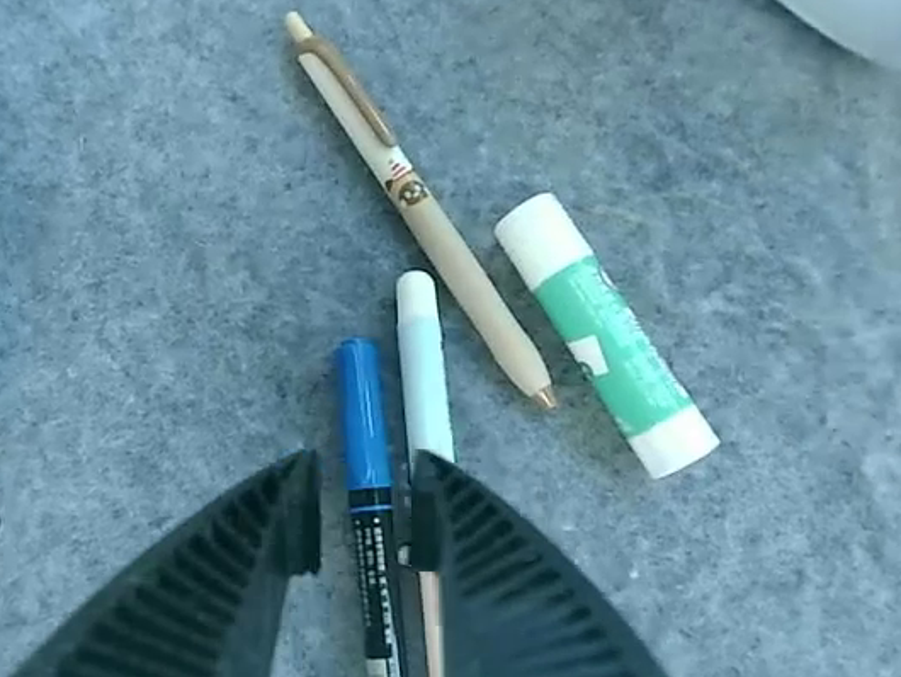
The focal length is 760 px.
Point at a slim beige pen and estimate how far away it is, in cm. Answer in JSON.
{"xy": [415, 206], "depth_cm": 21.7}
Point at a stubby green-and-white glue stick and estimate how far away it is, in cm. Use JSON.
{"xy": [606, 337], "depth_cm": 19.9}
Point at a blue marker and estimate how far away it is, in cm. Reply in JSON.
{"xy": [361, 414], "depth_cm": 20.2}
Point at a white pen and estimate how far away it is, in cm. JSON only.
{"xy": [424, 354], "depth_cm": 20.6}
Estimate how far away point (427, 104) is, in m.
0.236
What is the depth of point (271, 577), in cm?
10.9
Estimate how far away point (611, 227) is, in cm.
22.6
